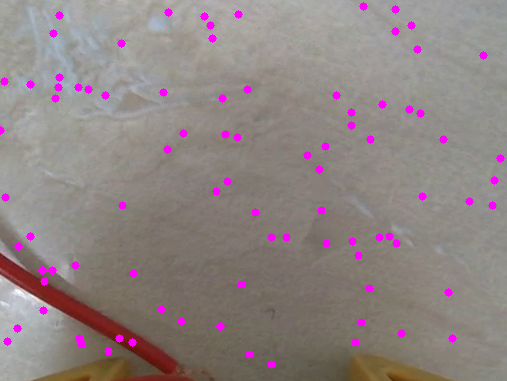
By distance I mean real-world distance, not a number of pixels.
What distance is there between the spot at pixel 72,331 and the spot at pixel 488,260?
roughly 84 mm
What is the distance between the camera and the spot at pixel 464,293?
About 90 mm from the camera.
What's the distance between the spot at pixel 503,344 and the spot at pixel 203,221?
Approximately 65 mm.
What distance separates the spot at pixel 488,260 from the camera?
89 mm or so.
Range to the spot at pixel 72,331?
It's roughly 91 mm from the lens.
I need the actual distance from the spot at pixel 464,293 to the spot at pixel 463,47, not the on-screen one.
I get 46 mm.
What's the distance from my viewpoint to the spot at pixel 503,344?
The depth is 92 mm.
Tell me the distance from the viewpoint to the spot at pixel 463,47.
That's 82 mm.
